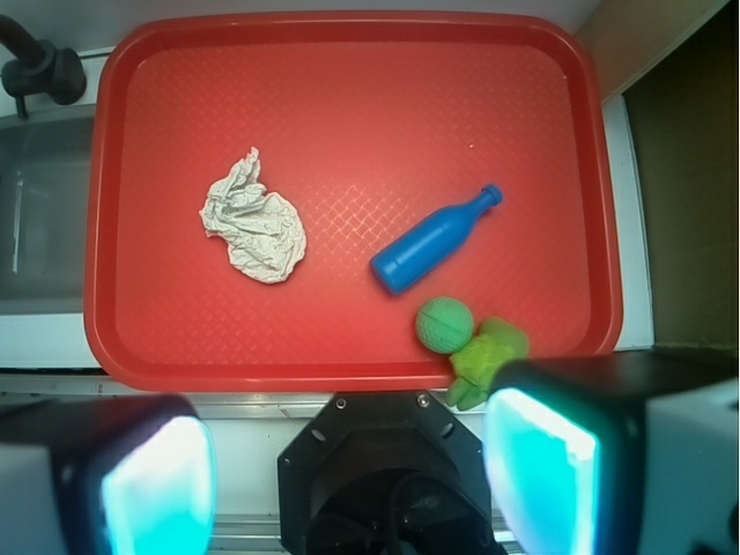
[request] The blue toy bottle near (433, 243) — depth in centimetres?
[reply] 27.4 centimeters.
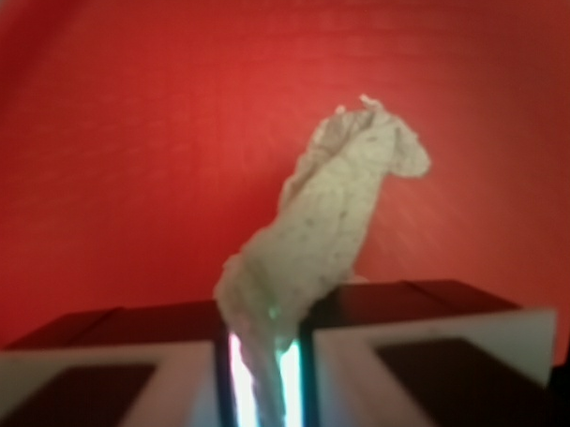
[request] The point at (533, 266) — depth in centimetres?
[reply] 9.7 centimeters.
